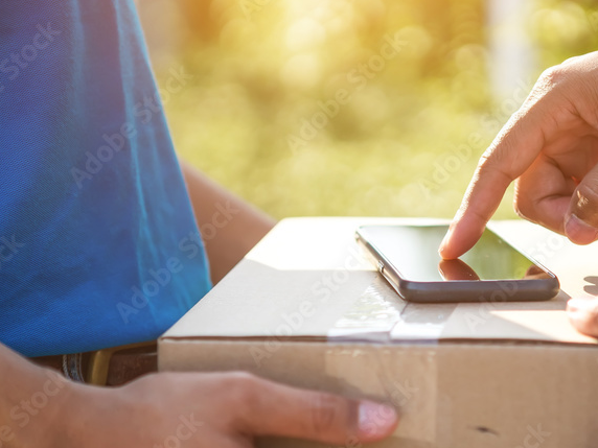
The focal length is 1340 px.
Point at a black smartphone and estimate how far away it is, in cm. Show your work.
Location: (454, 275)
Endpoints: (358, 239), (558, 287)
Span in the image = √((558 − 358)² + (287 − 239)²) = 206 px
True span ≈ 9.5 cm
Depth = focal length × true span ÷ span in the image = 1340 × 9.5 ÷ 206 = 61.8 cm
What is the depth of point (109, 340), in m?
0.617
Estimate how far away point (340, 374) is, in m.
0.540
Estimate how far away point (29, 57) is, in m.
0.607
